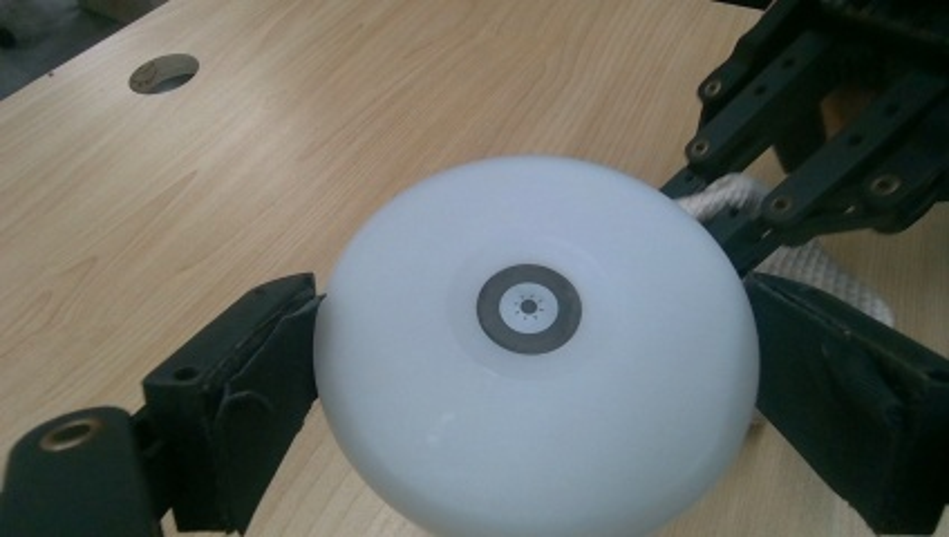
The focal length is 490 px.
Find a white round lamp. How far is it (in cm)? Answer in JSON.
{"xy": [536, 354], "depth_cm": 7.5}
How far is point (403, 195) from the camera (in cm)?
9.3
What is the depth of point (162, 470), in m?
0.060
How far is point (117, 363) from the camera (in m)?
0.223
